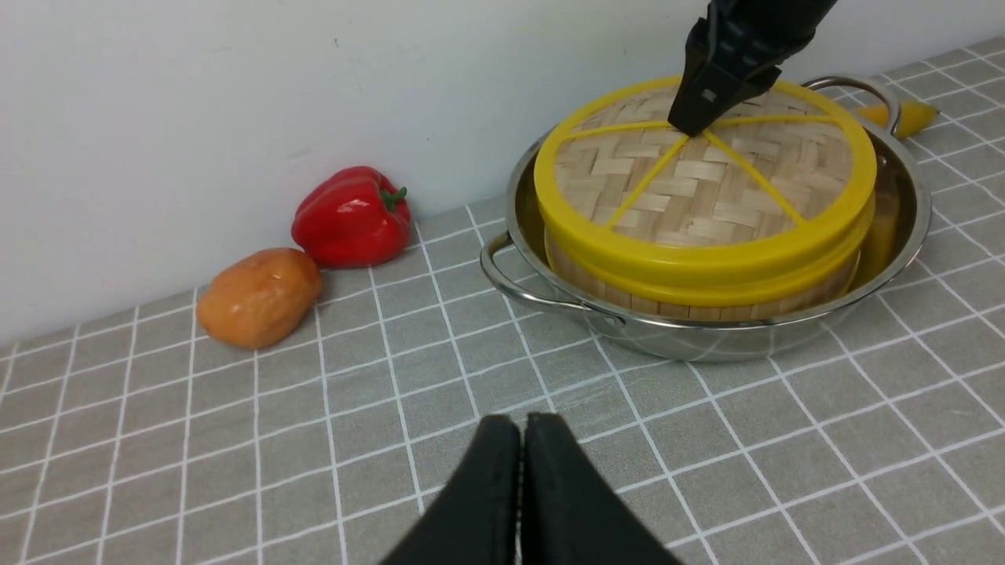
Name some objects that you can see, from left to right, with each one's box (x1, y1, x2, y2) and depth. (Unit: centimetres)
brown potato: [196, 248, 322, 349]; 49.6 cm
red bell pepper: [291, 166, 411, 268]; 53.7 cm
metal pan: [481, 76, 932, 362]; 42.4 cm
yellow woven basket: [534, 77, 877, 321]; 41.9 cm
yellow banana: [855, 100, 940, 140]; 59.5 cm

